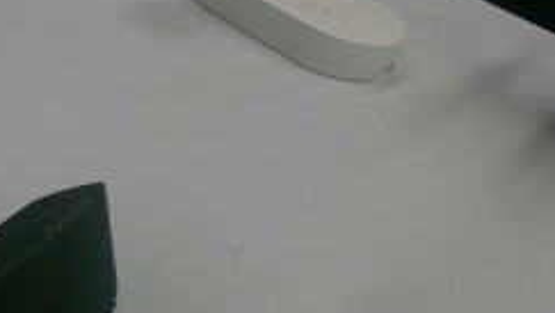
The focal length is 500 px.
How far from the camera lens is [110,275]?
0.086m

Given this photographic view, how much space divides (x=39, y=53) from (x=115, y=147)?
89 mm

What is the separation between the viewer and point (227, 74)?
12.40 inches

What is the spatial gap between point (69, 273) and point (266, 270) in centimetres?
13.6

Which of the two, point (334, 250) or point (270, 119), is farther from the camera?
point (270, 119)

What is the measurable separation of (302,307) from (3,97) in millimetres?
178

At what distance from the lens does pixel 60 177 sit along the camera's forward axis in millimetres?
220

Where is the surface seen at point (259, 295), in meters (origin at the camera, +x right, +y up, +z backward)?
(-0.007, -0.055, -0.195)

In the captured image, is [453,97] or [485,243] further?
[453,97]

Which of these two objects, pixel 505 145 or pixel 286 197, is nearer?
pixel 286 197

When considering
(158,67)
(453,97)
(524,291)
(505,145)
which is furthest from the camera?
(453,97)

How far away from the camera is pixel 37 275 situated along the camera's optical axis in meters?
0.068

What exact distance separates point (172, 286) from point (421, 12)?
400mm

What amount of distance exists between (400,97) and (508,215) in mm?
115

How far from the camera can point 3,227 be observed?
7.4cm

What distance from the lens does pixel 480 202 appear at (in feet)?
0.898

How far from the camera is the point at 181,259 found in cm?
20.0

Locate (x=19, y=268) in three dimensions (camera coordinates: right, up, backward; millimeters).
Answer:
(-33, -14, -65)

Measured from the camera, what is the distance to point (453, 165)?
29.5 centimetres

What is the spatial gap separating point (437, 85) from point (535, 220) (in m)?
0.137

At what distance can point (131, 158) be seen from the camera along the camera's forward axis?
23.7 centimetres

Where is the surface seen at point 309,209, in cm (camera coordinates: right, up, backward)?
(1.6, -2.5, -23.9)

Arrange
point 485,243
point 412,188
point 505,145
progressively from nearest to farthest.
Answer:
point 485,243 → point 412,188 → point 505,145
